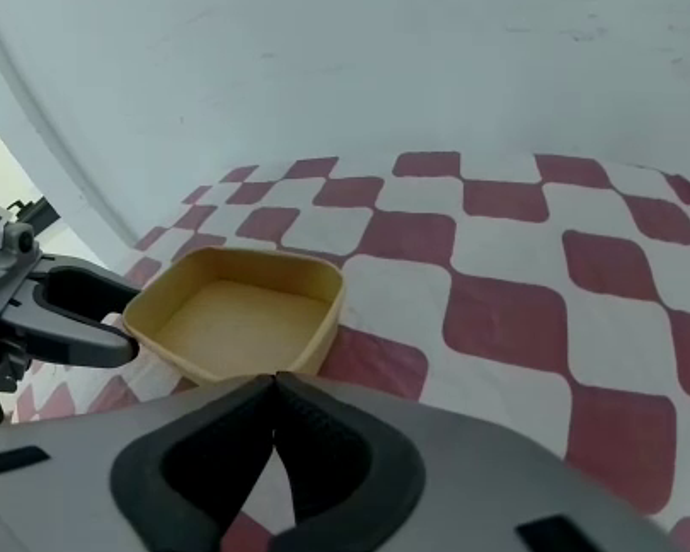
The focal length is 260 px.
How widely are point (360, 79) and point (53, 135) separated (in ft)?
2.444

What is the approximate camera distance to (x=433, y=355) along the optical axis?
17.5cm

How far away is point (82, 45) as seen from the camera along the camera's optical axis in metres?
0.216

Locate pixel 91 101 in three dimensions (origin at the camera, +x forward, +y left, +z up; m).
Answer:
(0.300, 0.523, 0.370)

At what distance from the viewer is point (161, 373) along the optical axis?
19.8 centimetres

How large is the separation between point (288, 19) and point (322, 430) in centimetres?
65.5

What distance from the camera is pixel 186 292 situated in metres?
0.215

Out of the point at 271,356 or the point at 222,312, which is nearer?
the point at 271,356

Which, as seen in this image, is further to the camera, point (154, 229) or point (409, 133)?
point (409, 133)

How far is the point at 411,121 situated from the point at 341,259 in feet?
1.929

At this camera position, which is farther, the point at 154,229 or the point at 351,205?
the point at 154,229

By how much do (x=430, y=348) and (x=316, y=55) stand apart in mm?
600

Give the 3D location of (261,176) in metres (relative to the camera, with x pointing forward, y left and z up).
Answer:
(0.420, 0.145, 0.179)

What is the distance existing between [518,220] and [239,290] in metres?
0.268

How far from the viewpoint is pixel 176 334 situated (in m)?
0.197

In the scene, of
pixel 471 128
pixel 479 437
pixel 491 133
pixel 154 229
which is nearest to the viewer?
pixel 479 437

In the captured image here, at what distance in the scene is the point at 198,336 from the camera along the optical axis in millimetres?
196

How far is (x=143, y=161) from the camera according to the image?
1.445 ft

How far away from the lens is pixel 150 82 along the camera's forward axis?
1.125 feet

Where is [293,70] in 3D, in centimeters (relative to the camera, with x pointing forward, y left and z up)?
(45.2, 9.0, 44.7)

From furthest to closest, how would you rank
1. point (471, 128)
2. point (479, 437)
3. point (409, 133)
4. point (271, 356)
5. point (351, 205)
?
1. point (409, 133)
2. point (471, 128)
3. point (351, 205)
4. point (271, 356)
5. point (479, 437)

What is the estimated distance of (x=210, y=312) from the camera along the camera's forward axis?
21.1cm

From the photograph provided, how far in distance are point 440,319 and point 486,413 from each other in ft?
0.227
